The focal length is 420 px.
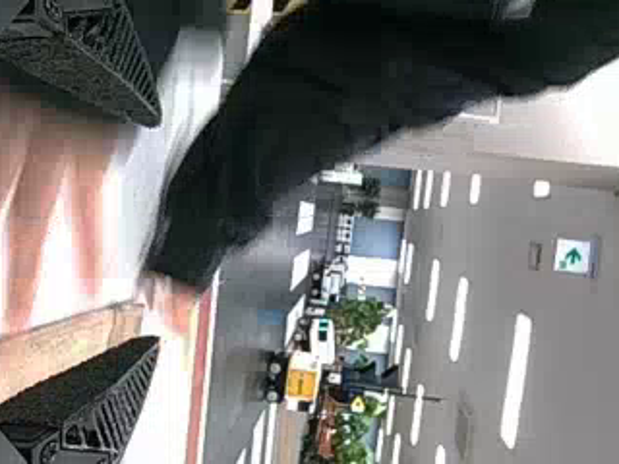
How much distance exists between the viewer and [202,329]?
300.9 cm

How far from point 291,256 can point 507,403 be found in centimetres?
357.7

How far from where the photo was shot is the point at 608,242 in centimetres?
271.5

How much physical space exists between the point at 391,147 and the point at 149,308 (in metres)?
1.815

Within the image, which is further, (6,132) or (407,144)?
(407,144)

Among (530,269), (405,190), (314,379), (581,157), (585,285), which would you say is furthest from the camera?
(405,190)

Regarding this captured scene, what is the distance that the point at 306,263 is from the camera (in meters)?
8.380

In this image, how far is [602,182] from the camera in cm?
233.3

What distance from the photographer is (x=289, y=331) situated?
23.518ft

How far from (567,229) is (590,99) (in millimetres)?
1673

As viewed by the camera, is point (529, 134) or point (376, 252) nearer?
point (529, 134)

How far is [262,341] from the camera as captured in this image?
5056 millimetres

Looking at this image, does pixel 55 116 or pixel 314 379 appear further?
pixel 314 379

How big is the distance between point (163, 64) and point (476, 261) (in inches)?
234.41

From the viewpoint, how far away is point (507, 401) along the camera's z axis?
4.012 m

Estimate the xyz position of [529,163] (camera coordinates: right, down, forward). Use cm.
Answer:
(113.1, -35.4, 209.8)

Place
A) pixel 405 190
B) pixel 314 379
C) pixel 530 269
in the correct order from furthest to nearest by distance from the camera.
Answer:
pixel 405 190 > pixel 314 379 > pixel 530 269

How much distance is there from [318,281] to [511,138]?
8059 millimetres

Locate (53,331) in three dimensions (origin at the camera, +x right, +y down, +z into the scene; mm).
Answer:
(-200, 78, 335)

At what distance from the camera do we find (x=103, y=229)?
387 mm

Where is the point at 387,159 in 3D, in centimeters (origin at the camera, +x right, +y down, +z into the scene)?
(47.4, -43.7, 250.3)

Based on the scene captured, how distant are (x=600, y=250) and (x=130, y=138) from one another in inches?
128.27

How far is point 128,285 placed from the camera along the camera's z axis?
1.429 feet
